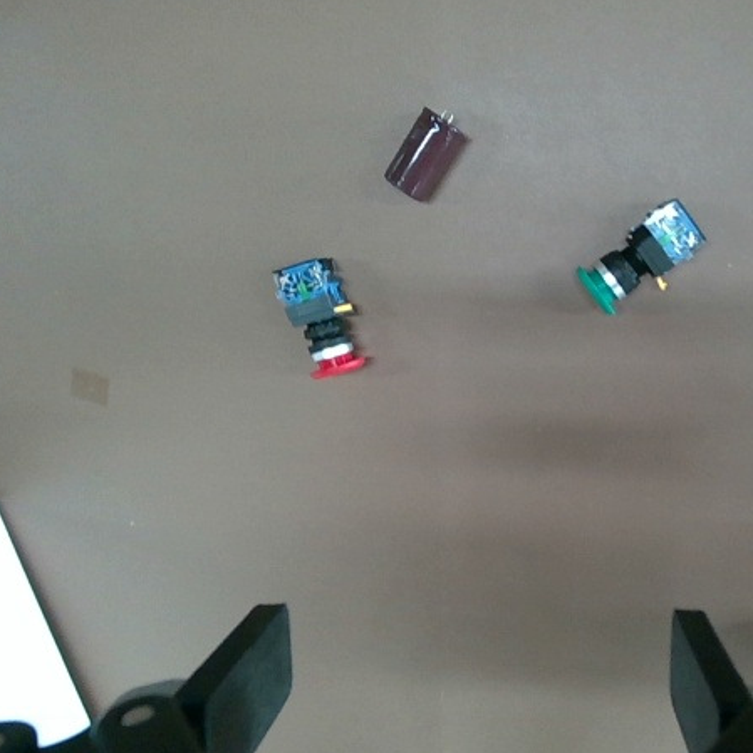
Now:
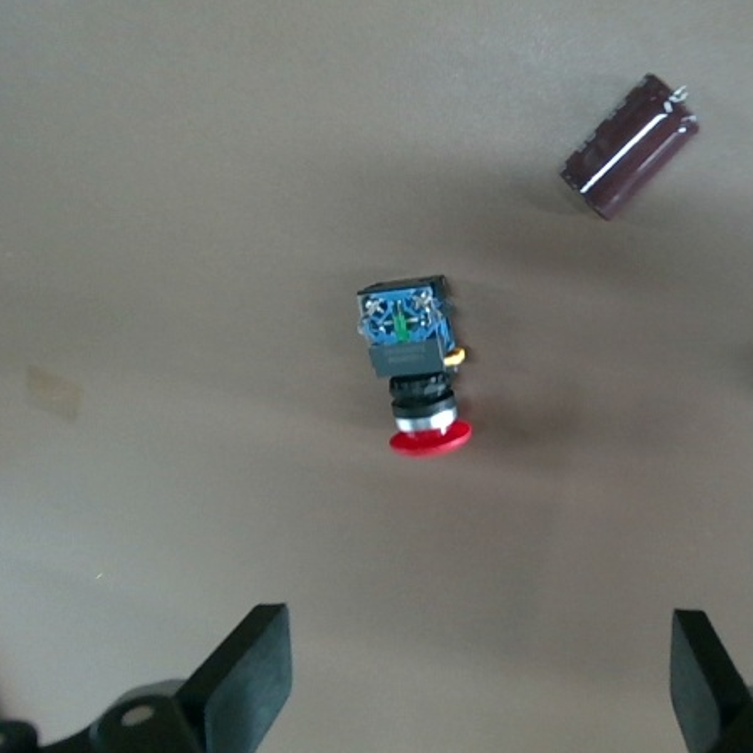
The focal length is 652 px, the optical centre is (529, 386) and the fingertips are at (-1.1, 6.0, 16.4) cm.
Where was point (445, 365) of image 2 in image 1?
[336, 312]
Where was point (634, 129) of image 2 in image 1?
[420, 141]
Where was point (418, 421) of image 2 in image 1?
[325, 352]
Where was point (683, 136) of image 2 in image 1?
[454, 141]
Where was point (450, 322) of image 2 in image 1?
[340, 288]
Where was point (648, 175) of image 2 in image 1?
[442, 169]
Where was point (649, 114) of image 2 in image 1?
[427, 131]
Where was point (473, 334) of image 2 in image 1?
[358, 295]
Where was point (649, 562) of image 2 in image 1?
[511, 433]
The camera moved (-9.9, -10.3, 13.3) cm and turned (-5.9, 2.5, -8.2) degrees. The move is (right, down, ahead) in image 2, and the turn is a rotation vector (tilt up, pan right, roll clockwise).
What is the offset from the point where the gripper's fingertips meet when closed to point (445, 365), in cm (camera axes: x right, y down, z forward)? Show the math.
In image 1: (336, 312)
Lens distortion: small
Without the rotation = (336, 312) rotated by (5.9, -2.5, 8.2) degrees = (319, 212)
Parallax in y = 212 − 365 = -153 px
Pixels from centre = 212 − 386 = -174 px
Depth = (focal length × move down − pixels from centre × move ahead) ÷ parallax = (652 × (-10.3) − (-174) × 13.3) ÷ (-153) = (-6715.6 − (-2314.2)) ÷ (-153) = -4401.4 ÷ (-153) = 28.8 cm
Right of the camera = (x − centre x) × depth ÷ focal length = (445 − 529) × 28.8 ÷ 652 = -3.7 cm
Down from the camera = (y − centre y) × depth ÷ focal length = (365 − 386) × 28.8 ÷ 652 = -0.9 cm
From the fingertips = (right, down, depth) − fingertips = (-3.7, -0.9, 28.8) − (-1.1, 6.0, 16.4) = (-2.6, -6.9, 12.4) cm
Is that point where the fingertips would close? no
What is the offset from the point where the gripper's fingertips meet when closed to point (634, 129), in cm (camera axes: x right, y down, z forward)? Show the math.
In image 1: (420, 141)
Lens distortion: small
Without the rotation = (420, 141) rotated by (5.9, -2.5, 8.2) degrees = (428, 43)
Parallax in x = 428 − 634 = -206 px
Pixels from centre = 428 − 529 = -101 px
Depth = (focal length × move right − pixels from centre × move ahead) ÷ parallax = (652 × (-9.9) − (-101) × 13.3) ÷ (-206) = (-6454.8 − (-1343.3)) ÷ (-206) = -5111.5 ÷ (-206) = 24.8 cm
Right of the camera = (x − centre x) × depth ÷ focal length = (634 − 529) × 24.8 ÷ 652 = 4.0 cm
Down from the camera = (y − centre y) × depth ÷ focal length = (129 − 386) × 24.8 ÷ 652 = -9.8 cm
From the fingertips = (right, down, depth) − fingertips = (4.0, -9.8, 24.8) − (-1.1, 6.0, 16.4) = (5.1, -15.8, 8.4) cm
Is that point where the fingertips would close? no
